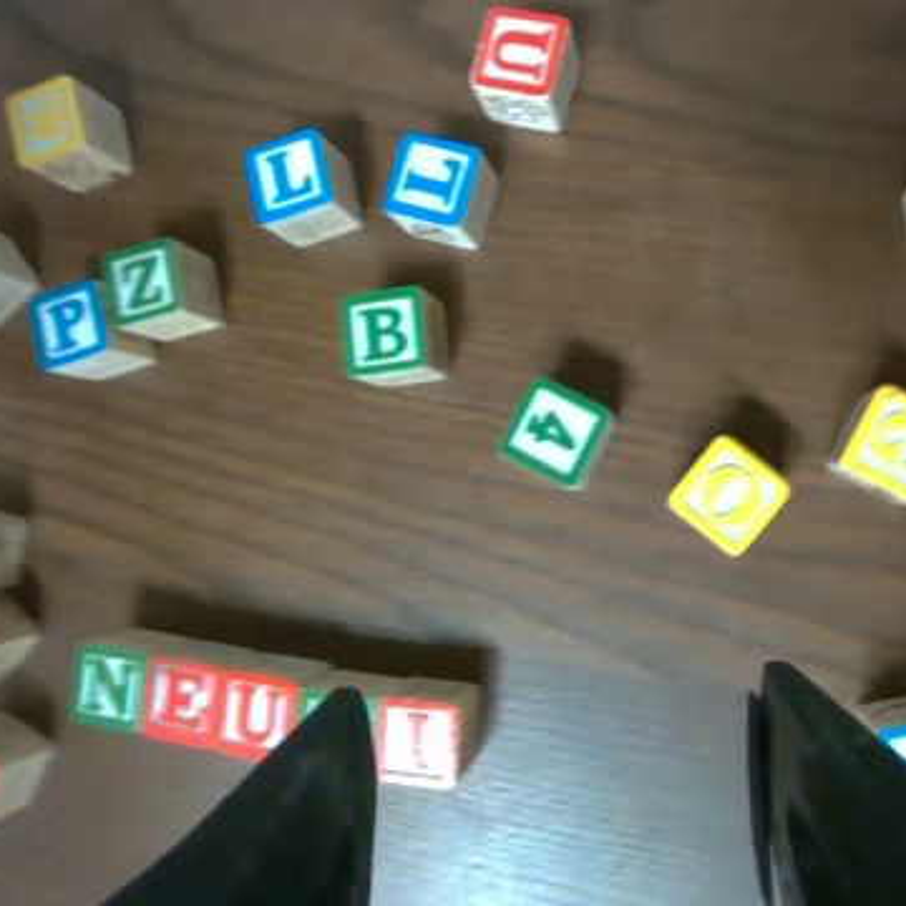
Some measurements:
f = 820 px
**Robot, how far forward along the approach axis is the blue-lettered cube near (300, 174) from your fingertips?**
24.3 cm.

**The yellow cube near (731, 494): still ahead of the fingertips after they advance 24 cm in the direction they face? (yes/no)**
No.

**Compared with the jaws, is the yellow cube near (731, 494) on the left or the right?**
Right.

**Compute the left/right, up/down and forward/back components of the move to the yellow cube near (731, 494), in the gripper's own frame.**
Right: 6.1 cm; down: 5.4 cm; forward: 16.7 cm.

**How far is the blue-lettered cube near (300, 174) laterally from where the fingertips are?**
Left: 9.0 cm.

